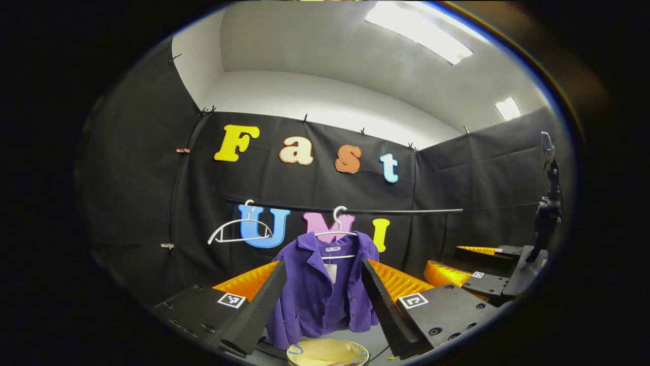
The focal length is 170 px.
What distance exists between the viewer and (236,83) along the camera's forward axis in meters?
1.510

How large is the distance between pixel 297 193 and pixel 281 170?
0.210 metres

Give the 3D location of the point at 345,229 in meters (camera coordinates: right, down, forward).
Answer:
(0.132, 0.316, 1.021)

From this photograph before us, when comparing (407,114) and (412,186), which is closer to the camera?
(412,186)

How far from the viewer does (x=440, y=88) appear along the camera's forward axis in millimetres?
1424

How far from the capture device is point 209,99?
1.339 m

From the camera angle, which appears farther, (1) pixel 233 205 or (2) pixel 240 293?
(1) pixel 233 205

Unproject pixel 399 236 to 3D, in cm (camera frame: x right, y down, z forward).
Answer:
(56.3, 42.7, 108.5)

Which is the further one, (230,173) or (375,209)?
(375,209)

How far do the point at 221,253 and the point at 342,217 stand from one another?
836mm

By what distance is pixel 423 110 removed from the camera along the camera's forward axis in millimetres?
2030

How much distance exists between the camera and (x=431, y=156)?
47.68 inches

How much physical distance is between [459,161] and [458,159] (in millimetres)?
24

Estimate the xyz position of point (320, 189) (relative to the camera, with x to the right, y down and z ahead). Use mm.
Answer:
(-31, 23, 1071)

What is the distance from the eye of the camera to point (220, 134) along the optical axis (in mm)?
959

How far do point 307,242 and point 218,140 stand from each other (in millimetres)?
1044

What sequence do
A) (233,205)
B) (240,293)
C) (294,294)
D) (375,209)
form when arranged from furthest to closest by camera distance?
(375,209)
(233,205)
(294,294)
(240,293)

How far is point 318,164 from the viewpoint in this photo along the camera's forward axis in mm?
1115

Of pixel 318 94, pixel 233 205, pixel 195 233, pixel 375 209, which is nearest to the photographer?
pixel 233 205

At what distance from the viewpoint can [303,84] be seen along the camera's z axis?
5.819ft

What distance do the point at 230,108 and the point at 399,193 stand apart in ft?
6.440

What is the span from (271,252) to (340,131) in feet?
3.719

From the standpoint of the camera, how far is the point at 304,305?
40.0cm
